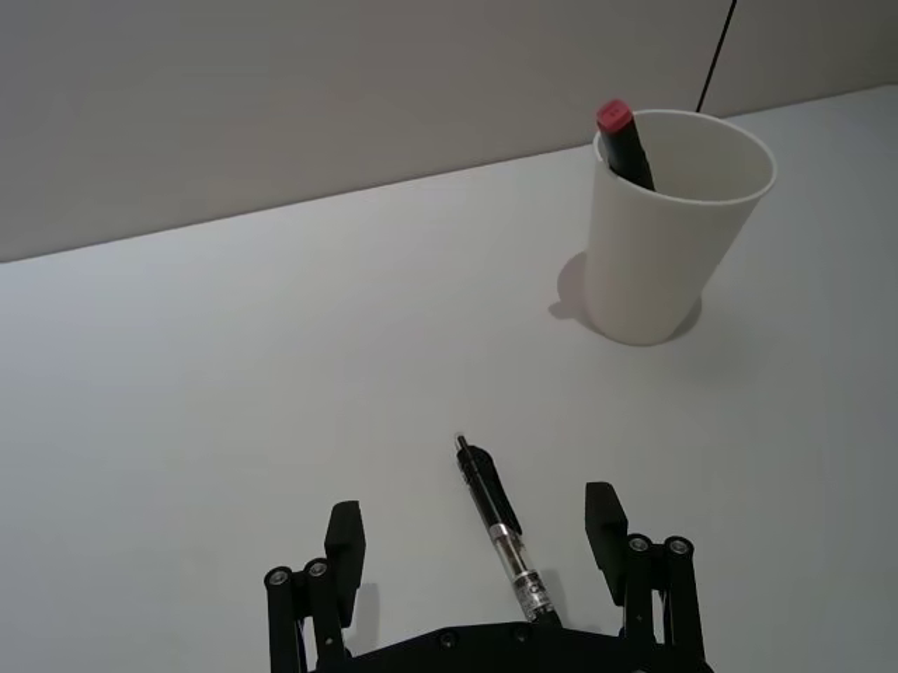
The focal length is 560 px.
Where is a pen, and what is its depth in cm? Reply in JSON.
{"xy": [627, 161], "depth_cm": 24.5}
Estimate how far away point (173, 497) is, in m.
0.26
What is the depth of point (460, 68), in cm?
40.2
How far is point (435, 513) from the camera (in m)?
0.27
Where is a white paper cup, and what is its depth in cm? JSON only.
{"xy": [660, 244], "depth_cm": 26.2}
